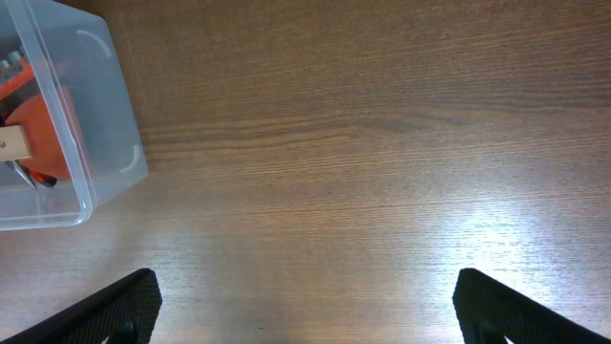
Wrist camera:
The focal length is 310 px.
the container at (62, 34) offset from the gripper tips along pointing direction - 19.3cm
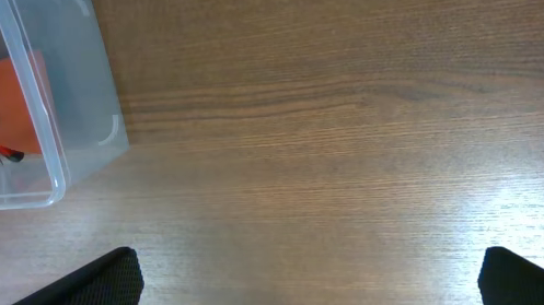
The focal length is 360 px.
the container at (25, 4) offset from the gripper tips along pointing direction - 17.9cm
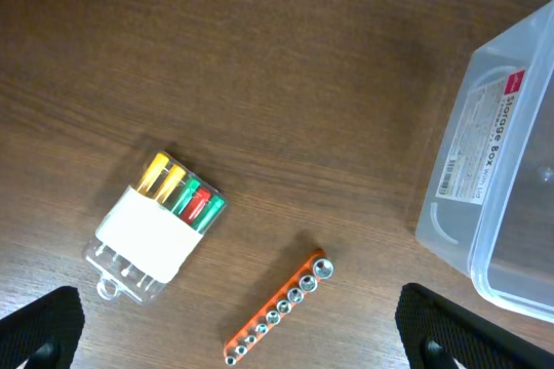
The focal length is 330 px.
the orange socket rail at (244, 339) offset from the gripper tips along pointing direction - 11.9cm
